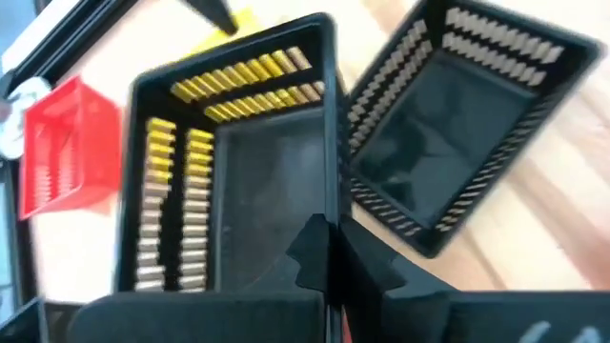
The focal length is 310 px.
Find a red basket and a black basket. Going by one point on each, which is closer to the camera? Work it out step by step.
Red basket: pixel (71, 165), depth ≈ 42.2 cm
Black basket: pixel (471, 76), depth ≈ 24.0 cm
Depths: 24.0 < 42.2
Closer to the camera: black basket
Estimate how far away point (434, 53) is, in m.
0.252
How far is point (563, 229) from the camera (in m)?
0.200
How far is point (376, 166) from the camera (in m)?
0.257
